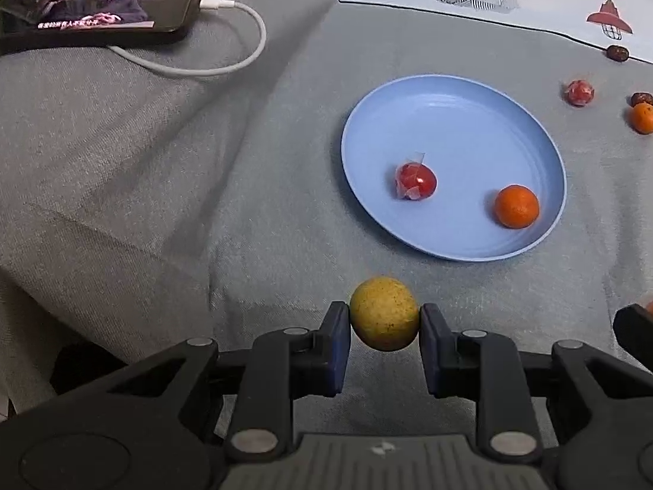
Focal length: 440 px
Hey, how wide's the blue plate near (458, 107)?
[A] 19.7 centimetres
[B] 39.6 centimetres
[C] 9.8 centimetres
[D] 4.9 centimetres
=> A
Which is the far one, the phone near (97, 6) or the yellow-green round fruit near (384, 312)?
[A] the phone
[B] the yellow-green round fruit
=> A
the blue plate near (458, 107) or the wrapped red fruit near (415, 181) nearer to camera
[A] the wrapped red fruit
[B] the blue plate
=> A
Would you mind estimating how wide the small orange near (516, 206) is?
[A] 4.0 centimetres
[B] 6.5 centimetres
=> A
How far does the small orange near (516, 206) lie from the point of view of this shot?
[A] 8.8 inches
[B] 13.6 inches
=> B
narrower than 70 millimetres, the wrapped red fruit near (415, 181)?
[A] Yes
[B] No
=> A
